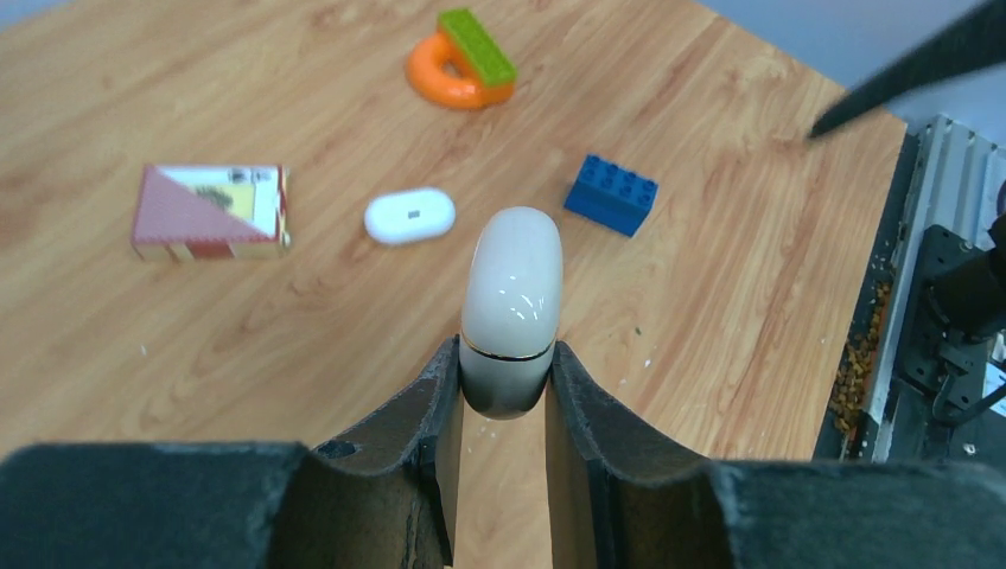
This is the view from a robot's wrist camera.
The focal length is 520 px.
Input: The case at pixel (511, 285) width (centimeters)?
Output: 2.2 centimetres
Input: Planning a pinch grasp on the blue brick at pixel (612, 195): how wide is it (centimeters)?
Output: 6.4 centimetres
Input: The length of the case at pixel (511, 285) is what (centimeters)?
Output: 5.4 centimetres
Input: What is the distance between the camera and the case at pixel (511, 285) (centimeters)?
Output: 11.5 centimetres
Input: Between the green block at pixel (477, 45) and the white pebble at pixel (411, 216), which is nearer the lens?
Output: the white pebble
Input: Can you see whether the blue brick at pixel (612, 195) or the red-and-white box at pixel (211, 211) is farther from the camera?
Output: the blue brick
